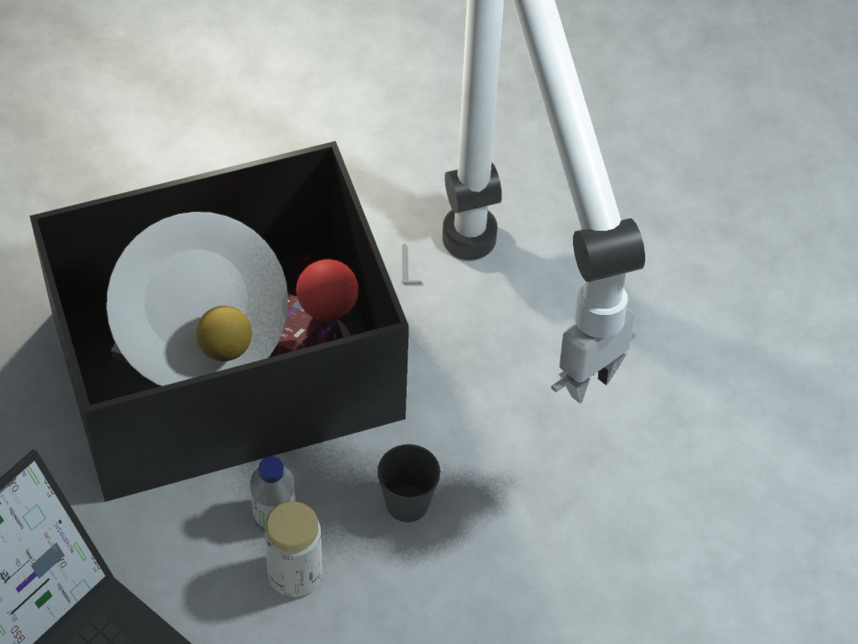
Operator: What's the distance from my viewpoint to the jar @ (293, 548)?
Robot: 236 cm.
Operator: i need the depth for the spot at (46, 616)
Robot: 240 cm.
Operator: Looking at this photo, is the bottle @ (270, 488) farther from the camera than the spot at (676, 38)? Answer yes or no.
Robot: No.
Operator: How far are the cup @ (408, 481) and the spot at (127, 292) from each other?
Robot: 43 cm.
